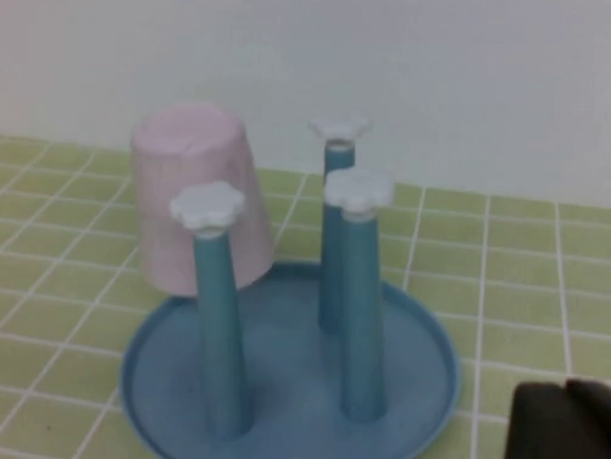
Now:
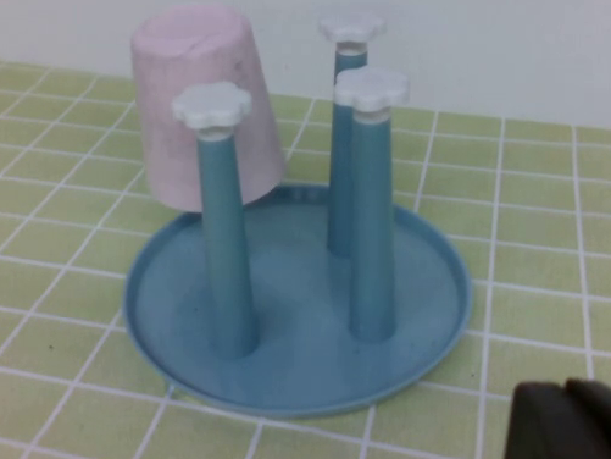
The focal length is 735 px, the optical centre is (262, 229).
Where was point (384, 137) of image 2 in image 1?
[371, 235]
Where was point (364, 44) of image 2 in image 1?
[351, 141]
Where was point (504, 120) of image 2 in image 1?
[489, 197]
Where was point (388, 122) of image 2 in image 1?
[375, 220]
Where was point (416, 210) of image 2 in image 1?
[405, 287]
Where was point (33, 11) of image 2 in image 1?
[35, 89]
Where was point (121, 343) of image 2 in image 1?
[117, 423]
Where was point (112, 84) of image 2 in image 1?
[111, 158]
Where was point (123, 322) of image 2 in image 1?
[120, 402]
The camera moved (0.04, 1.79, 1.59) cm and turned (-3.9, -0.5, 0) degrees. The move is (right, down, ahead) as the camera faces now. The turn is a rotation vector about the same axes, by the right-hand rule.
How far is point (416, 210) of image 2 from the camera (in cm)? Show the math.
In image 1: (405, 287)
Lens distortion: small
Without the rotation = (405, 287) rotated by (3.9, 0.5, 0) degrees = (411, 237)
Disparity in y = 237 − 210 = 27 px
Pixels from centre = 237 − 229 = 8 px
Depth = (focal length × move down − pixels from centre × move ahead) / disparity = (735 × 1.79 − 8 × 1.59) / 27 = (1315.65 − 12.72) / 27 = 1302.93 / 27 = 48.3 cm
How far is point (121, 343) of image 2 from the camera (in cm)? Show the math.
In image 1: (117, 423)
Lens distortion: small
Without the rotation = (117, 423) rotated by (3.9, 0.5, 0) degrees = (126, 370)
Disparity in y = 370 − 343 = 27 px
Pixels from centre = 370 − 229 = 141 px
Depth = (focal length × move down − pixels from centre × move ahead) / disparity = (735 × 1.79 − 141 × 1.59) / 27 = (1315.65 − 224.19) / 27 = 1091.46 / 27 = 40.4 cm
